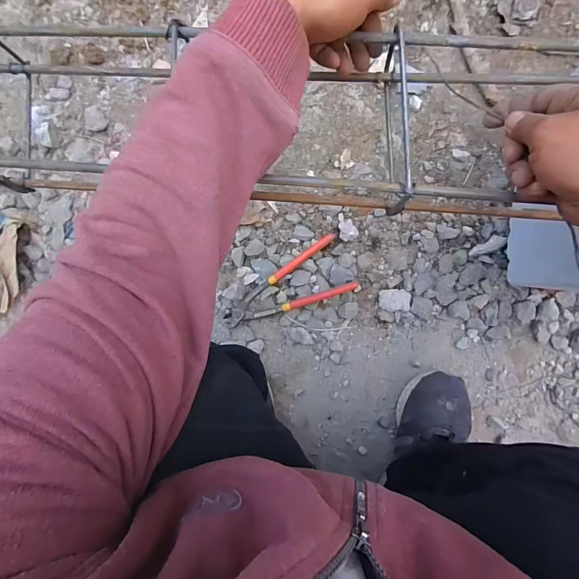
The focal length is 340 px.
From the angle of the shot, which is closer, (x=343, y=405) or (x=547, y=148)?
(x=547, y=148)

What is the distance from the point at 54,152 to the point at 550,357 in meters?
0.886

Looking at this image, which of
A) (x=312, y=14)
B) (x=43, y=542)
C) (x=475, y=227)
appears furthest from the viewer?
(x=475, y=227)

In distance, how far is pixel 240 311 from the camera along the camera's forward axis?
0.561m

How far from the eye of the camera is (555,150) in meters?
0.216

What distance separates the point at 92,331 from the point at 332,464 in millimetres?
516

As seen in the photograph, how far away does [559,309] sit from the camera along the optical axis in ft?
1.726

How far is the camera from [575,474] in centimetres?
22.1

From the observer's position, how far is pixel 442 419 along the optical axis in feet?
1.627

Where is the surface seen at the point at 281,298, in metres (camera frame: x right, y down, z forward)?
(-0.013, 0.015, 0.583)

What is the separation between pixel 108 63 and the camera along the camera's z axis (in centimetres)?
56.7

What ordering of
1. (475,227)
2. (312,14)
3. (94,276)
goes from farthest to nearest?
(475,227) → (312,14) → (94,276)

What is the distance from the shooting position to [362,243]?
560mm

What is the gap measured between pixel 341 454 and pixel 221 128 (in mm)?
543

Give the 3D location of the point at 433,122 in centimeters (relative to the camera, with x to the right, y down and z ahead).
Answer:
(22.3, -25.8, 53.2)

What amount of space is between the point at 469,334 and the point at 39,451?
0.565 meters

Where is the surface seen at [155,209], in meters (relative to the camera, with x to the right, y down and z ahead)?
(-0.084, -0.050, 0.216)

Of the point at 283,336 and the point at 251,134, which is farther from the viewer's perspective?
the point at 283,336

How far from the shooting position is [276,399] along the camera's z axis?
0.599 meters

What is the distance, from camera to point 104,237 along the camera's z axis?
0.715ft

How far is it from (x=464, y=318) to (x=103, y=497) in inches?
21.06

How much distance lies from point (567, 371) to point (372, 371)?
0.982 feet
